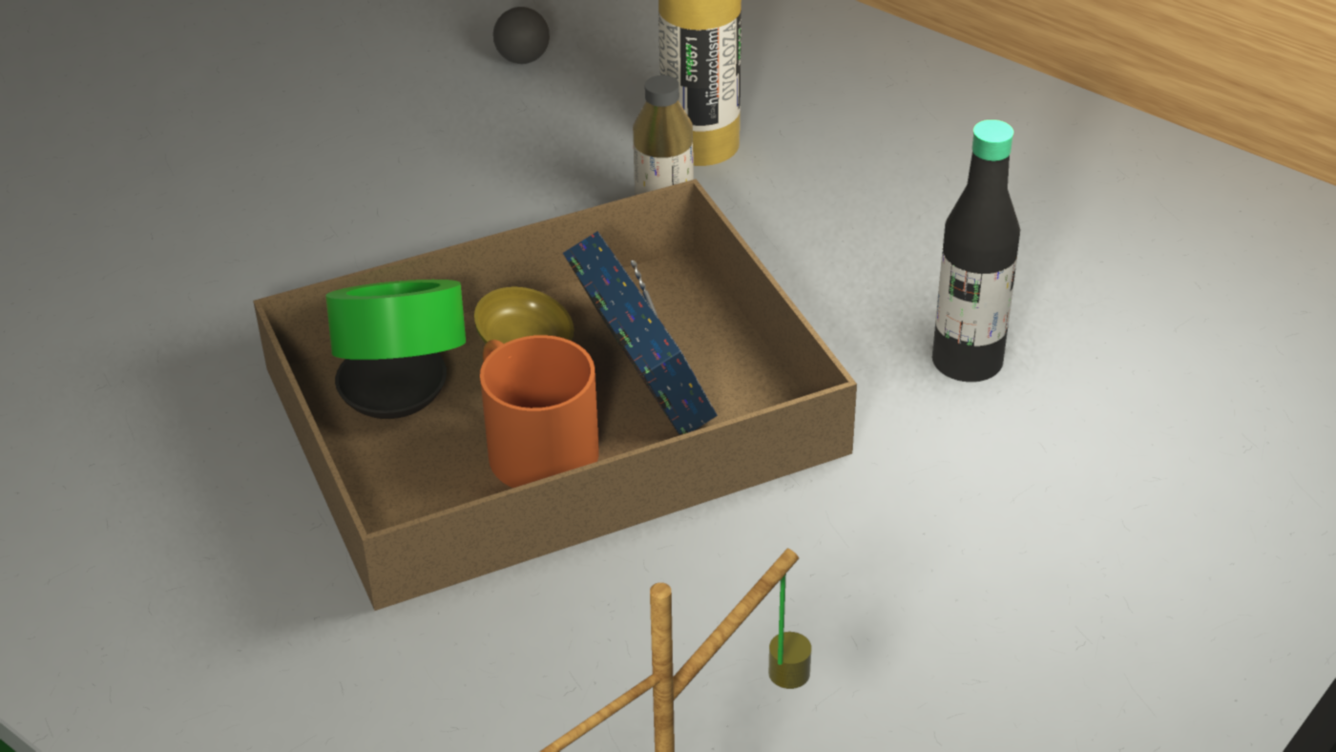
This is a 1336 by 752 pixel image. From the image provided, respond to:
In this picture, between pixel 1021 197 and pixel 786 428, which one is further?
pixel 1021 197

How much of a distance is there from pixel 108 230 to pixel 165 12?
38.4cm

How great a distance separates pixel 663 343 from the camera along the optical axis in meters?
1.538

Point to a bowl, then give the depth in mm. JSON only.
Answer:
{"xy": [390, 385], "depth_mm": 1638}

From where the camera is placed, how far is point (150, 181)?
187.2 cm

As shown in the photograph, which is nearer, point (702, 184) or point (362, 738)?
point (362, 738)

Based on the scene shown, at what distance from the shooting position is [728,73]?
1822 millimetres

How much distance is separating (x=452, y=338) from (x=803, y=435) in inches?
11.46

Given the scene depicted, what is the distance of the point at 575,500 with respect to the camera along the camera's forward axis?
4.844ft

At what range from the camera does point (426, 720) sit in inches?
54.38

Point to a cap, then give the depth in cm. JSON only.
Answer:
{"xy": [791, 661], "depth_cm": 119.1}

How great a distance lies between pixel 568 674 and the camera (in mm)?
1411

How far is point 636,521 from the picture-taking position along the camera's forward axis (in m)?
1.519

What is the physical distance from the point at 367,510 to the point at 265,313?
20.5 cm

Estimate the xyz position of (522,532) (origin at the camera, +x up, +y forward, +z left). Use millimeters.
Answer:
(-117, 1474, 109)

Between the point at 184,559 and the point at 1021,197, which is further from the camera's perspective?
the point at 1021,197

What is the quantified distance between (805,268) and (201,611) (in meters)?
0.617

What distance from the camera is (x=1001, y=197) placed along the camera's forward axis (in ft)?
5.037

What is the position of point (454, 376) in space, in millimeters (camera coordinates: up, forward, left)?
(0, 1651, 179)
